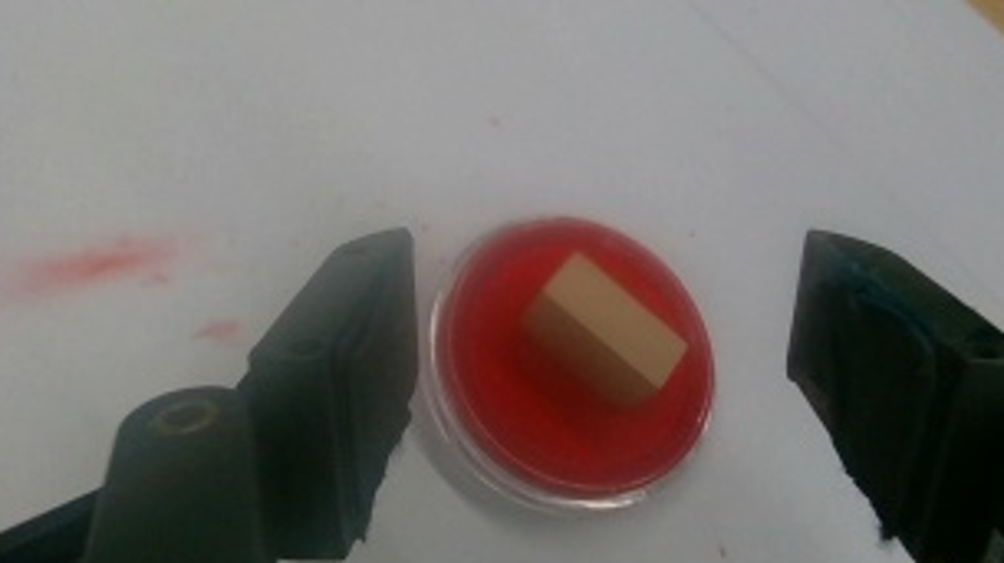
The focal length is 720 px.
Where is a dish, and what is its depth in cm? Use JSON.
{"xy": [511, 429], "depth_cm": 17.1}
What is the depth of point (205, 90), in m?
0.200
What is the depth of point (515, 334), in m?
0.184
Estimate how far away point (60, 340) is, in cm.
16.1
